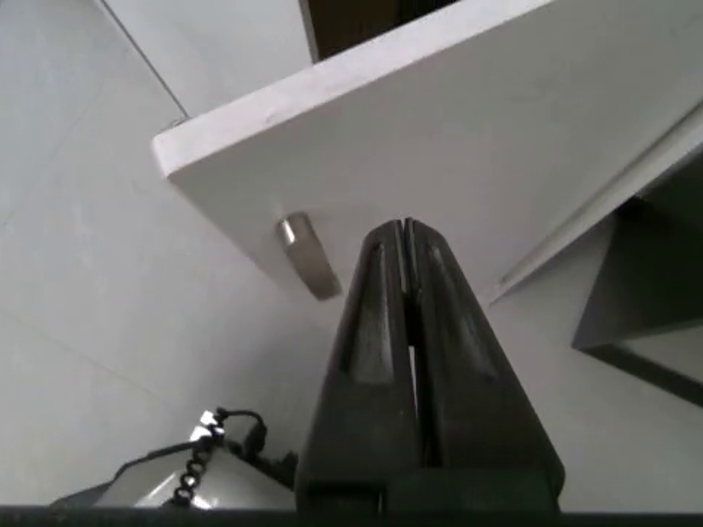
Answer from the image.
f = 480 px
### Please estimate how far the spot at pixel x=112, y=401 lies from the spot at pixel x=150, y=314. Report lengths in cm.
About 19.4 cm.

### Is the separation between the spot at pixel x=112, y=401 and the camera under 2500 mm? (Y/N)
Y.

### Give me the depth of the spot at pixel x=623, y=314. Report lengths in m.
About 0.769 m.

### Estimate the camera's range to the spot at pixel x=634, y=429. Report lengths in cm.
About 92.6 cm.

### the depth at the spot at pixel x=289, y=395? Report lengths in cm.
About 99.8 cm.

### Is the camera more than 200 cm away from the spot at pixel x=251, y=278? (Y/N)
N.

